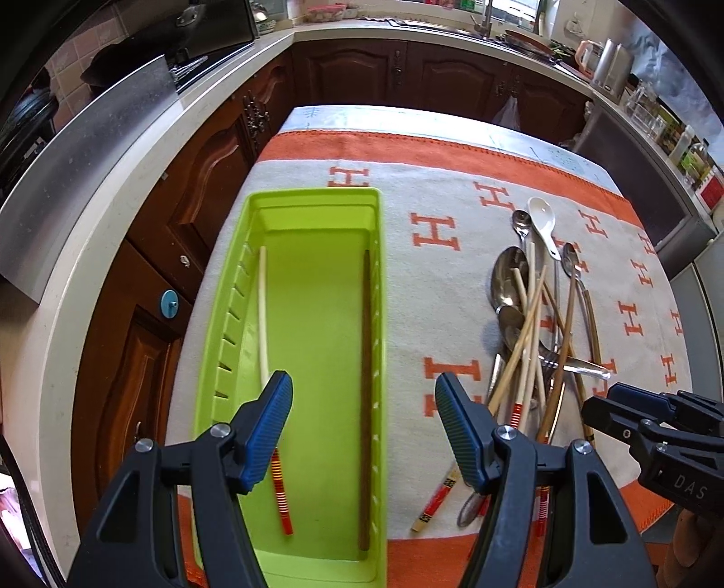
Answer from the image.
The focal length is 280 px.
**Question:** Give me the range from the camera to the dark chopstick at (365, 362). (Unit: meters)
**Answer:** Approx. 0.203 m.

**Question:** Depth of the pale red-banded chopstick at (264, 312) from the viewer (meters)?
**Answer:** Approx. 0.215 m.

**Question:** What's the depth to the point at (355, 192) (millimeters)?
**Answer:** Approx. 223 mm.

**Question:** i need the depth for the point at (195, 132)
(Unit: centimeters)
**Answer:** Approx. 28.4 cm.

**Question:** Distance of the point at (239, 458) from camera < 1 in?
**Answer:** No.

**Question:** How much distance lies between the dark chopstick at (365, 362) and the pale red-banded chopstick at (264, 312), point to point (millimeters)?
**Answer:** Approx. 90 mm.

